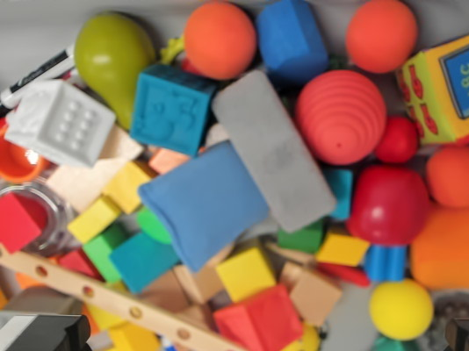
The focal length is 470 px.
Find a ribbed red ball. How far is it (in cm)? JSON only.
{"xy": [341, 117], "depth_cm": 35.6}
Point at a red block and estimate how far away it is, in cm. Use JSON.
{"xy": [261, 321], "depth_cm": 40.4}
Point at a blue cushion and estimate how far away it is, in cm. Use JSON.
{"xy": [204, 202], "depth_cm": 37.3}
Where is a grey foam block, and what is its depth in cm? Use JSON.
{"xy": [272, 148], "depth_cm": 36.3}
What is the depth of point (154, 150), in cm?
42.4
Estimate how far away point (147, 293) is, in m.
0.44
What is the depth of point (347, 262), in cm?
42.6
